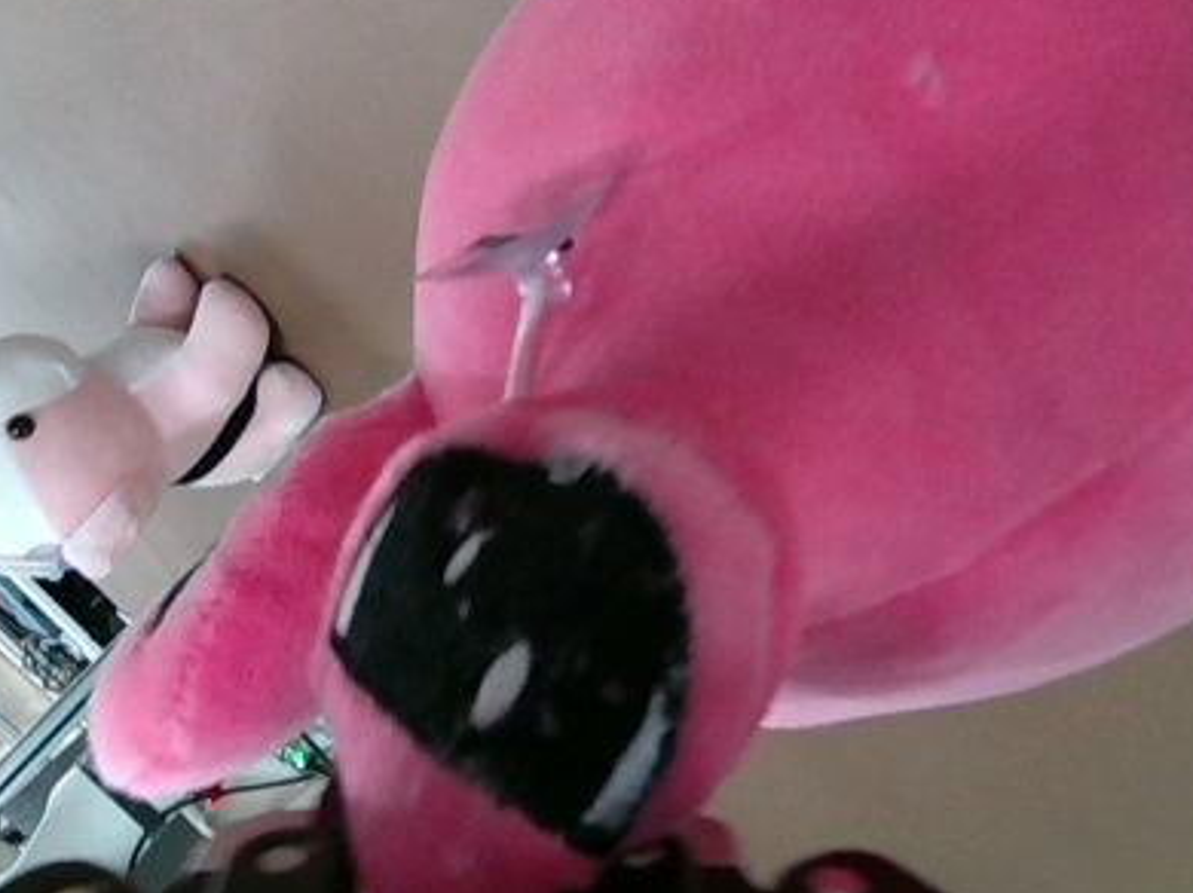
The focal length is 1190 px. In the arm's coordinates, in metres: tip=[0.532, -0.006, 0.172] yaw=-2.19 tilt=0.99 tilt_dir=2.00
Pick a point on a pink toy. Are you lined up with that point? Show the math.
Pink toy: pixel (53, 451)
Going straight down, the gripper lands at: (1004, 75)
Offset right in the image ≈ -0.306 m
Offset up in the image ≈ -0.287 m
Image right, in the arm's axes = (cos(yaw), sin(yaw)) = (cos(-2.19), sin(-2.19)) = (-0.580, -0.814)
Image up, in the arm's axes = (-sin(yaw), cos(yaw)) = (0.814, -0.580)
Move = offset right × image right + offset up × image up = -0.306 × (-0.580, -0.814) + (-0.287) × (0.814, -0.580) = (-0.056, 0.416) m
Target = tip + move = (0.532, -0.006) + (-0.056, 0.416) = (0.476, 0.410) m
Length of the move = √((-0.056)² + 0.416²) = 0.420 m
Lined up (within 0.02 m)? 0.420 ≥ 0.02, so no
